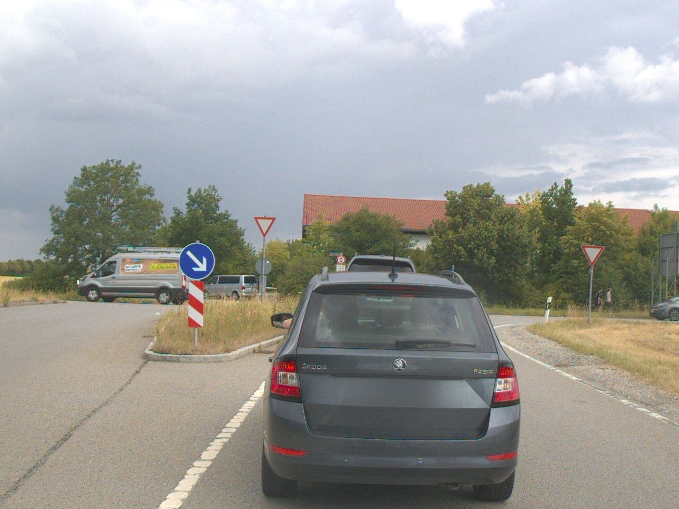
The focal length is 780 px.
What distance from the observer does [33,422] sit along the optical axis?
7.48 meters

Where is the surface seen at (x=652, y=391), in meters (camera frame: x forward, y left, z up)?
(10.77, -4.42, -1.84)

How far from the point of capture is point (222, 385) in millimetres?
9931

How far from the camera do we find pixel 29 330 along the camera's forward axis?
1756 centimetres

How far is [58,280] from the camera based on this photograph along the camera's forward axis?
49678 mm

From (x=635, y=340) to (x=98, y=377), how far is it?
15.3m

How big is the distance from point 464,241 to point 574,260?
783 centimetres

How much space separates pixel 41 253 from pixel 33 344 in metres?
37.7

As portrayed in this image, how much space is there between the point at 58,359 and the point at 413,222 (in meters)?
59.1

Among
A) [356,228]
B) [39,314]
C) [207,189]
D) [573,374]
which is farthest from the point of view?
[207,189]

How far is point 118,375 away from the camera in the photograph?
10.6 meters

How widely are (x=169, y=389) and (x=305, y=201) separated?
67847mm

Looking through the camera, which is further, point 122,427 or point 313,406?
point 122,427

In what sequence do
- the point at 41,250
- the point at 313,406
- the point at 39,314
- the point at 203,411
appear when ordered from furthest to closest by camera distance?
the point at 41,250
the point at 39,314
the point at 203,411
the point at 313,406

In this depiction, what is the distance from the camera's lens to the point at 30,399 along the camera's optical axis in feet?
28.7

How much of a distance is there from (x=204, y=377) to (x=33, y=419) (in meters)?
3.17

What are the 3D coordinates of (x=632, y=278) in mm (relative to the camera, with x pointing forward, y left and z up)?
(51869, -19880, -1572)

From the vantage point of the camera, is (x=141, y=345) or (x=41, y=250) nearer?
(x=141, y=345)

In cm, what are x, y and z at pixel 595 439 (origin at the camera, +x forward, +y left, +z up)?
(721, -241, -166)

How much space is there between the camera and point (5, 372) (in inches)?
428

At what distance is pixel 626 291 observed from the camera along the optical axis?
169ft

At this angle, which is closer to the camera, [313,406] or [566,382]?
[313,406]

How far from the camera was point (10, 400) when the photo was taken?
28.4 feet
